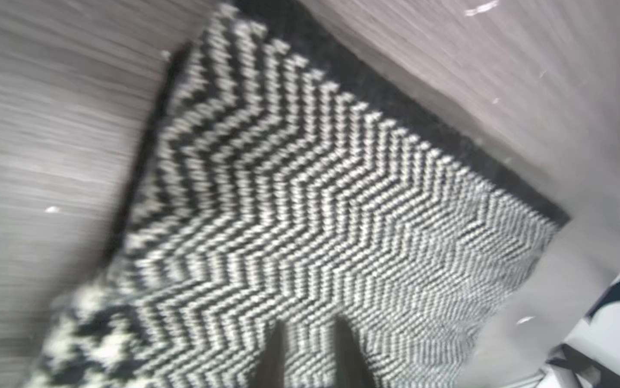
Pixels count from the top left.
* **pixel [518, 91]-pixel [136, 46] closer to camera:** Pixel [136, 46]
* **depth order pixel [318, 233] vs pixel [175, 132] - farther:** Pixel [318, 233]
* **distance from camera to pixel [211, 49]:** 103 mm
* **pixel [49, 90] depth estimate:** 93 mm
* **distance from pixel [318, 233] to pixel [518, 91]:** 161 mm
